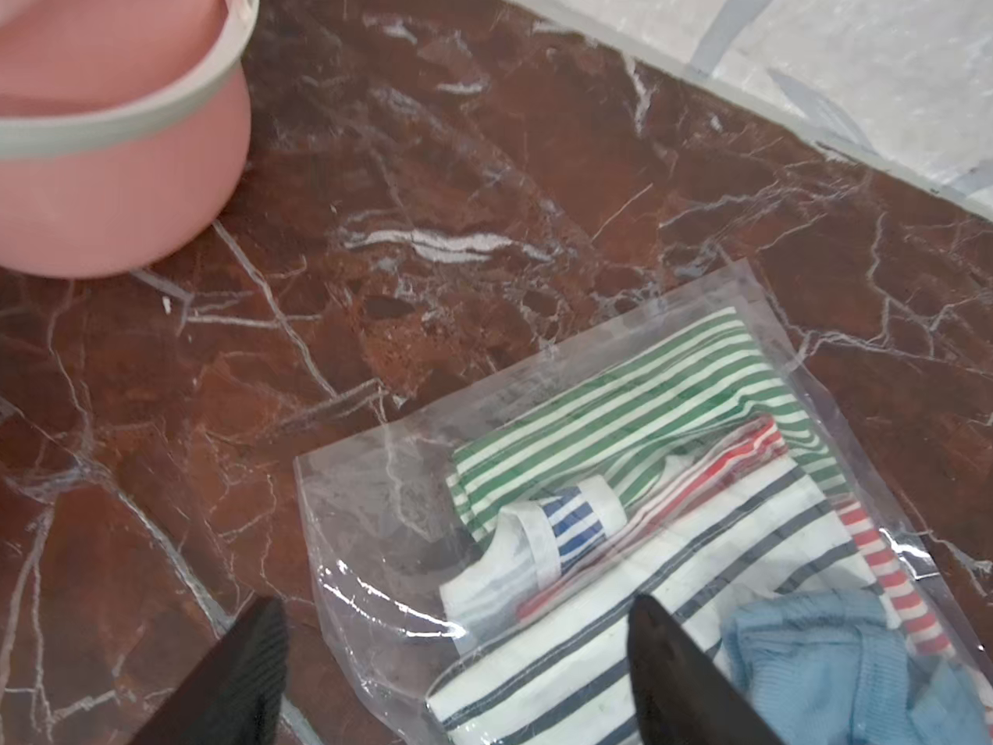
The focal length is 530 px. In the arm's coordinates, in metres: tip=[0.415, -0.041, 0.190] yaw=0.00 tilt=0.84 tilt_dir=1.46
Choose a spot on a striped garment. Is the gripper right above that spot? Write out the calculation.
Striped garment: at (701, 381)
Spot straight below the gripper: (408, 570)
Offset right in the picture: about 0.154 m
Offset up in the picture: about 0.087 m
Picture right, in the arm's axes = (cos(yaw), sin(yaw)) = (cos(0.00), sin(0.00)) = (1.000, 0.000)
Picture up, in the arm's axes = (-sin(yaw), cos(yaw)) = (0.000, 1.000)
Move = offset right * picture right + offset up * picture up = 0.154 * (1.000, 0.000) + 0.087 * (0.000, 1.000) = (0.154, 0.087) m
New position = tip + move = (0.415, -0.041) + (0.154, 0.087) = (0.569, 0.046) m
Distance to move = sqrt(0.154^2 + 0.087^2) = 0.177 m
Lined up (within 0.02 m)? 0.177 >= 0.02, so no
